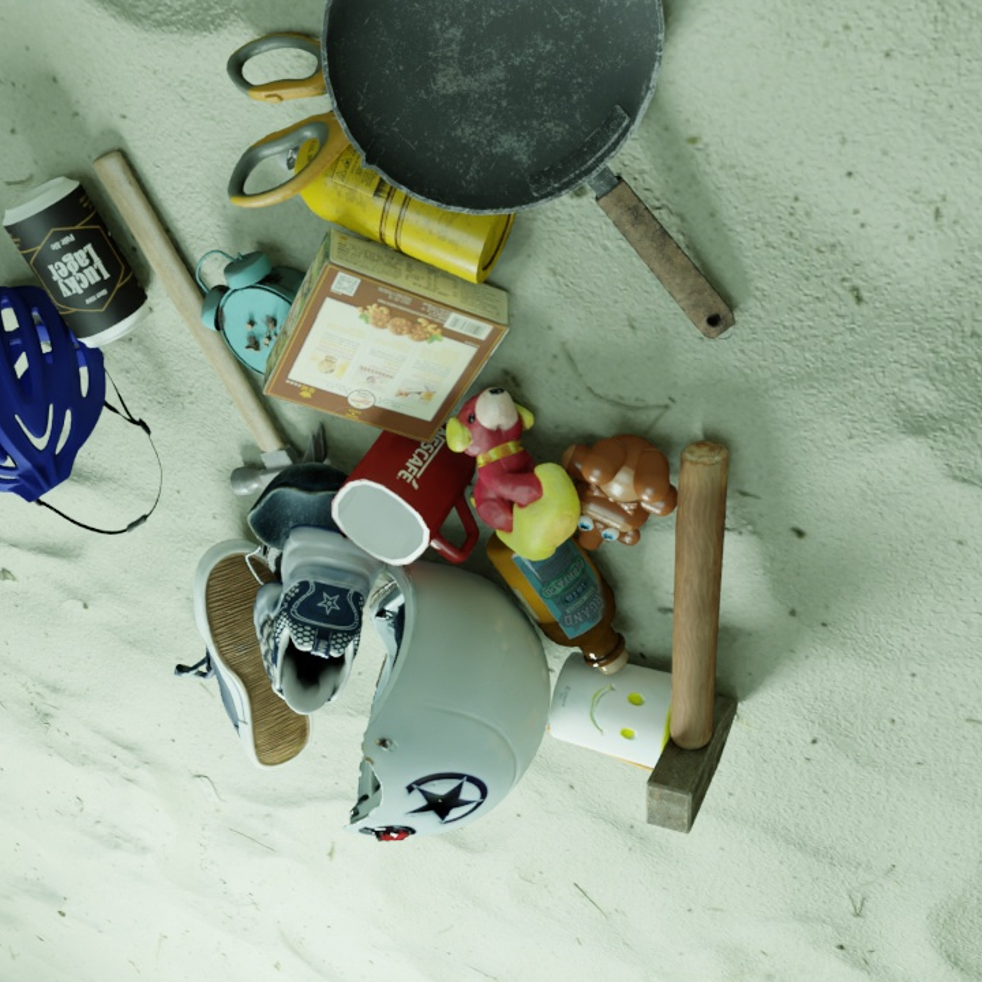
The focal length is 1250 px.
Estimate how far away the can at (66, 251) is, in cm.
104.2
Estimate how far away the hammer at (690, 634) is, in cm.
97.7
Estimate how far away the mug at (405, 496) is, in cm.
102.6
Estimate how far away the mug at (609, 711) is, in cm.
109.6
